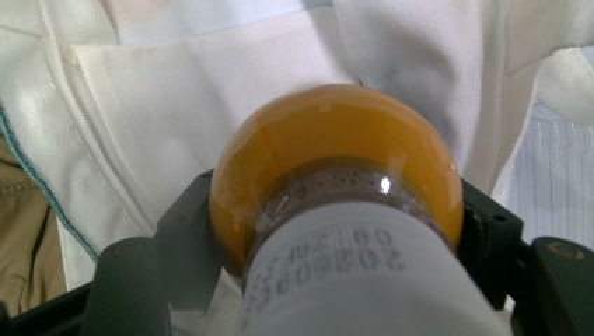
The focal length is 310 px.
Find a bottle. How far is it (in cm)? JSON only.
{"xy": [336, 205], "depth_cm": 5.9}
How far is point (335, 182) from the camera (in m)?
0.066
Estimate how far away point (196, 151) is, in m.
0.187
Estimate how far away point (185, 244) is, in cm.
7.2
